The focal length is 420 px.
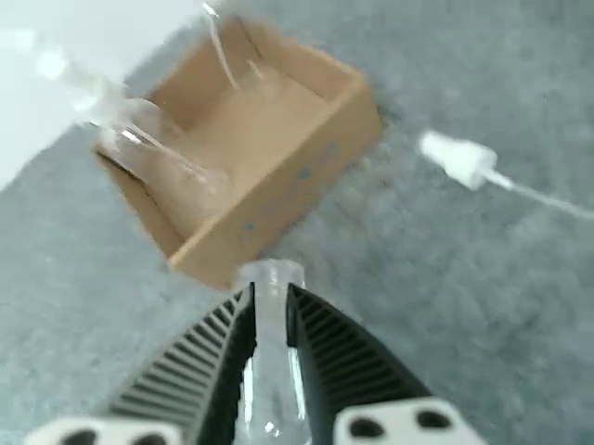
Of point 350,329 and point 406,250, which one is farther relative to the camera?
point 406,250

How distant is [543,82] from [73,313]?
0.370 m

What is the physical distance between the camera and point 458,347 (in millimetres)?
210

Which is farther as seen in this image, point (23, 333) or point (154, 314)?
point (23, 333)

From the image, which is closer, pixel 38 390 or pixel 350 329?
pixel 350 329

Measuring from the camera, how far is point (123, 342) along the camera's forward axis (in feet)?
0.983

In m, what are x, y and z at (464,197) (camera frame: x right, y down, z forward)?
(0.097, -0.016, 0.242)

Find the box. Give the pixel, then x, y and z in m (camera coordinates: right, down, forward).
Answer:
(278, 191), at (-0.010, -0.019, 0.246)

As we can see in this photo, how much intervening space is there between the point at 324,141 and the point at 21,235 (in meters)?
0.333

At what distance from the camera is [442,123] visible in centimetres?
26.9

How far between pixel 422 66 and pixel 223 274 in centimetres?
20.0

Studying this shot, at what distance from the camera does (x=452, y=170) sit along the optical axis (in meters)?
0.243

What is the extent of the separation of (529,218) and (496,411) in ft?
0.324

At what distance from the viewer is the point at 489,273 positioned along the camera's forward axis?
0.716ft

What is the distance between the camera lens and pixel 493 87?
265mm

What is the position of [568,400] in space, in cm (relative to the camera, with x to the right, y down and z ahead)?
(12.0, 7.8, 18.4)

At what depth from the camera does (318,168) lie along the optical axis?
255 mm

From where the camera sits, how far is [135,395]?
0.271 ft
